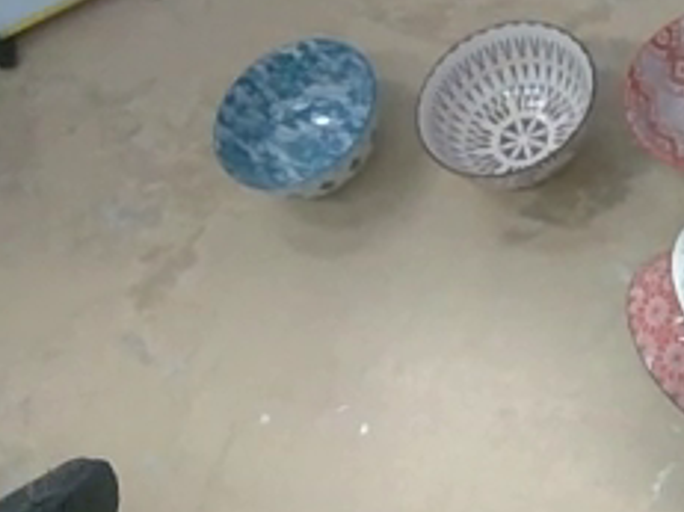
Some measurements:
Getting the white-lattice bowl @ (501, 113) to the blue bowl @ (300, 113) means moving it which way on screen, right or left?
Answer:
Left
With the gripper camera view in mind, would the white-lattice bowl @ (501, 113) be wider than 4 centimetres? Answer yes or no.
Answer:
Yes
